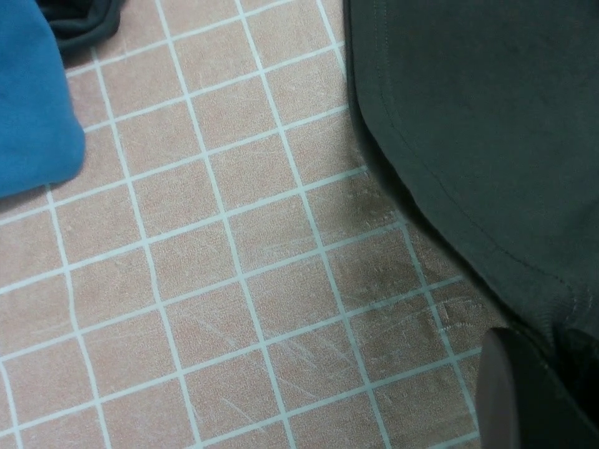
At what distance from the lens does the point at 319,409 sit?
0.30 m

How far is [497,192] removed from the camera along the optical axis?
291mm

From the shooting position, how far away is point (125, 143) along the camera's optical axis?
13.54 inches

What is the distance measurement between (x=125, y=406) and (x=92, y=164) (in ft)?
0.47

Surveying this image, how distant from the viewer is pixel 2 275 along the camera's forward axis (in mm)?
334

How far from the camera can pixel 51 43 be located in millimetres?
331

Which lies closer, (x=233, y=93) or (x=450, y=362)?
(x=450, y=362)

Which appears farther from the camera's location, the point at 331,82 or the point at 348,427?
the point at 331,82

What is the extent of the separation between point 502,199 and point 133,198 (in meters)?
0.21

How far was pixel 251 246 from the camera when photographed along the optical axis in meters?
0.32

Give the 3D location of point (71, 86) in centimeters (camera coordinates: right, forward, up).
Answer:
(-14.0, 35.6, 8.5)

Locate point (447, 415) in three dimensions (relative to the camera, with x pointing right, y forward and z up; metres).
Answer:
(0.077, 0.291, -0.100)

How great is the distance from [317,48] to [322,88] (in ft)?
0.09

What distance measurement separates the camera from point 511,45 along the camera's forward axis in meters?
0.31

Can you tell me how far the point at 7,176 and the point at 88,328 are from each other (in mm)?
98

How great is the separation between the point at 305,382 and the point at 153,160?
0.16 metres

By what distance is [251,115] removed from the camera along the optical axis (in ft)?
1.11

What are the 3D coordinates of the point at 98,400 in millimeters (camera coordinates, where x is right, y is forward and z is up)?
(-109, 313, -96)

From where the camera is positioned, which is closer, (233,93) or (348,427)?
(348,427)

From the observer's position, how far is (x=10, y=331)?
326mm

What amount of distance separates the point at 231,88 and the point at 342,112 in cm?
6.9
